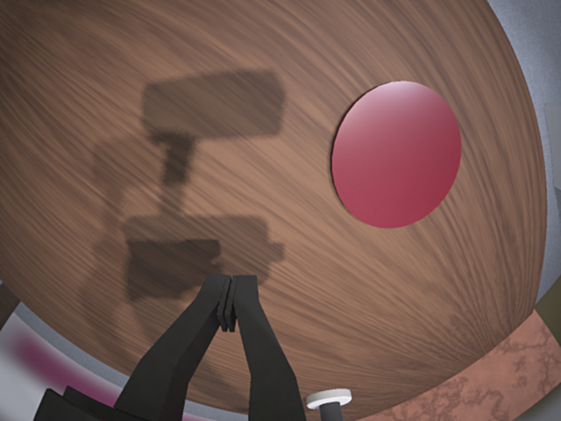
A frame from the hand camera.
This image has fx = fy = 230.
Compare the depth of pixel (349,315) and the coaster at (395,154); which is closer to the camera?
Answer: Closer: the coaster at (395,154)
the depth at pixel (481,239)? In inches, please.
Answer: It's 6.7 inches away.
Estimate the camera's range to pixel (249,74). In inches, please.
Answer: It's roughly 4.2 inches from the lens.
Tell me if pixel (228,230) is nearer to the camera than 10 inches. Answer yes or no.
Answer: Yes
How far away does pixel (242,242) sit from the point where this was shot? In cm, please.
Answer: I'd say 15.8 centimeters.
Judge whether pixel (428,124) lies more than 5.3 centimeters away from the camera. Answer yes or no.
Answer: Yes
